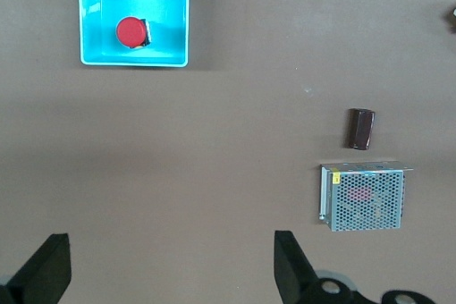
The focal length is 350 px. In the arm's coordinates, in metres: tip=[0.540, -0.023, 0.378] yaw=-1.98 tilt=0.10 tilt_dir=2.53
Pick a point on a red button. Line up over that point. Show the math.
Red button: at (132, 31)
Going straight down, the gripper lands at: (194, 102)
Gap right in the image ≈ -0.078 m
Gap up in the image ≈ 0.109 m
Image right, in the arm's axes = (cos(yaw), sin(yaw)) = (cos(-1.98), sin(-1.98)) = (-0.398, -0.917)
Image up, in the arm's axes = (-sin(yaw), cos(yaw)) = (0.917, -0.398)
Move = gap right × image right + gap up × image up = -0.078 × (-0.398, -0.917) + 0.109 × (0.917, -0.398) = (0.131, 0.028) m
New position = tip + move = (0.540, -0.023) + (0.131, 0.028) = (0.671, 0.005) m
Distance to move = √(0.131² + 0.028²) = 0.134 m
Already lined up (within 0.02 m)? 0.134 ≥ 0.02, so no
